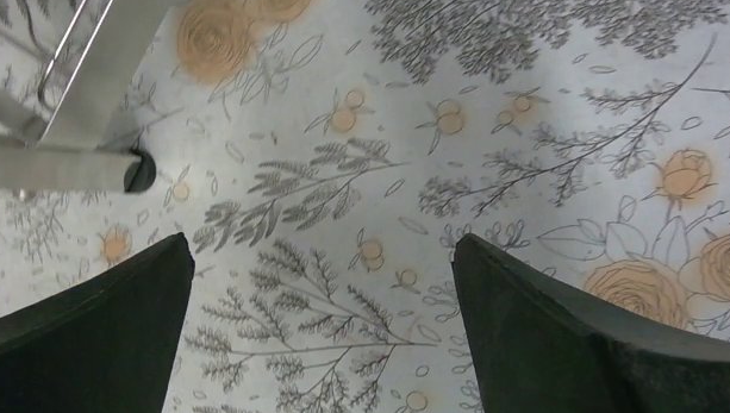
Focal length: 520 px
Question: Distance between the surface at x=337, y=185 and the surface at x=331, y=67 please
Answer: around 54 mm

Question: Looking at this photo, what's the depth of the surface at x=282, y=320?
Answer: around 243 mm

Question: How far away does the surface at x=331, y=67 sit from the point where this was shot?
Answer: around 233 mm

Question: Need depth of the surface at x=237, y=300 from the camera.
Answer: around 247 mm

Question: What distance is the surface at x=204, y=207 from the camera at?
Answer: around 248 mm

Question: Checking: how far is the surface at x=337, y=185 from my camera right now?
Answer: around 235 mm

